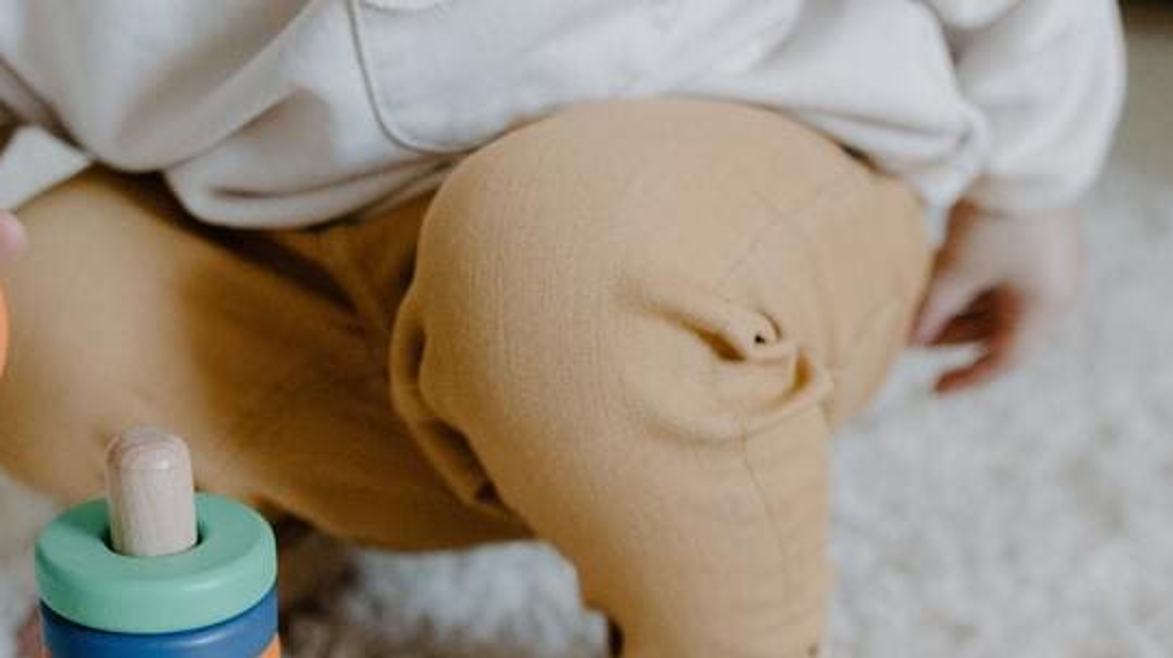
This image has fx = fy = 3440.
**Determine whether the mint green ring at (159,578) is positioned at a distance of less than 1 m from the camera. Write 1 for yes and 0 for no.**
1

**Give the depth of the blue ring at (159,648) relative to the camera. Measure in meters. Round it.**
Roughly 0.78 m from the viewpoint.

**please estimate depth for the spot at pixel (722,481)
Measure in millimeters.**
I'd estimate 886 mm.

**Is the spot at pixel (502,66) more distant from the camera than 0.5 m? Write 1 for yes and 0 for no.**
1

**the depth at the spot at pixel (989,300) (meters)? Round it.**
Its depth is about 1.03 m.

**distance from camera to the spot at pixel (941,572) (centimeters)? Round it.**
Its depth is about 111 cm.

